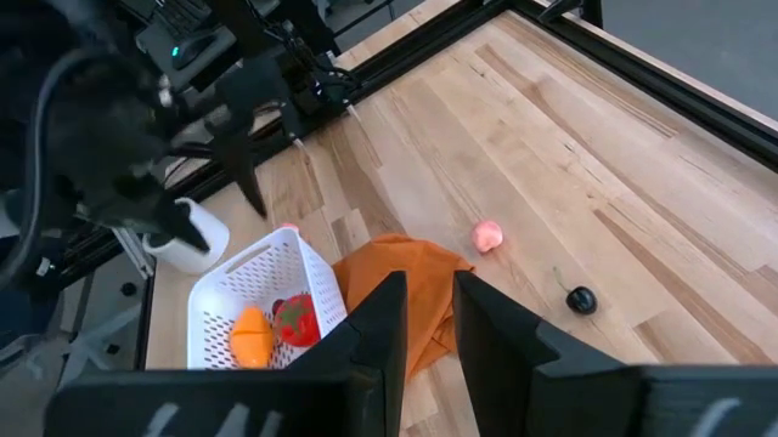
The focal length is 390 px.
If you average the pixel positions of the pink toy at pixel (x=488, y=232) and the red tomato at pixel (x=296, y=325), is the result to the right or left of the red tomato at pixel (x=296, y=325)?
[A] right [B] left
A
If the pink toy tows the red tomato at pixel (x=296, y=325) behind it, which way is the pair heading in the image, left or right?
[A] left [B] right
B
